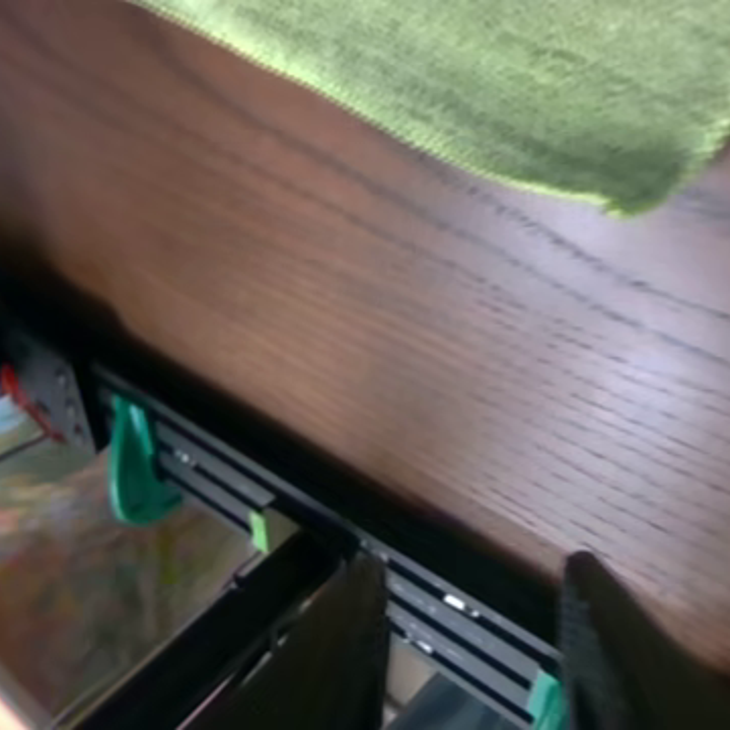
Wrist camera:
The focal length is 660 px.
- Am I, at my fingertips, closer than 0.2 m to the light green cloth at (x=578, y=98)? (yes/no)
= Yes.
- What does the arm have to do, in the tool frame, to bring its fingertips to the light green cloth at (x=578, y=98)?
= Right by 0.026 m; up by 0.063 m; forward by 0.095 m.
